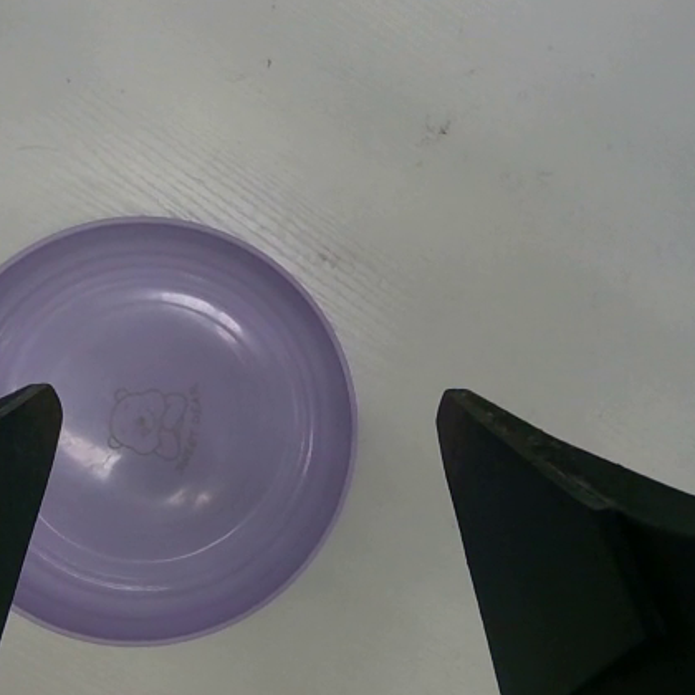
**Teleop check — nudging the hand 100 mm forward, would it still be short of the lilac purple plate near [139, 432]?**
No

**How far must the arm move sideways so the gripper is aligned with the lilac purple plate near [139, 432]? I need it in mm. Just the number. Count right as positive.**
-59

